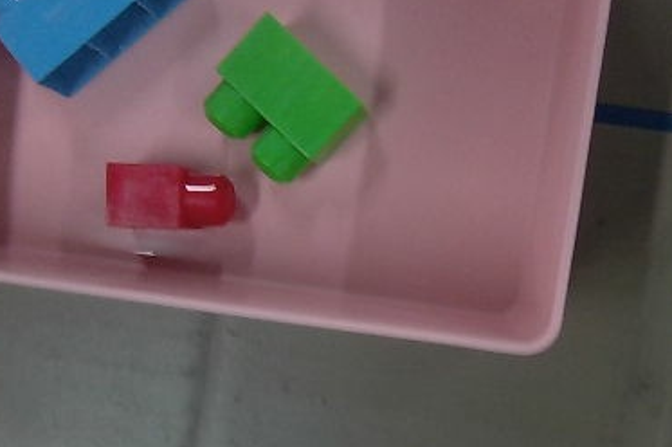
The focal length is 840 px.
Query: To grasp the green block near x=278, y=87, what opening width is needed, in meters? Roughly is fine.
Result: 0.07
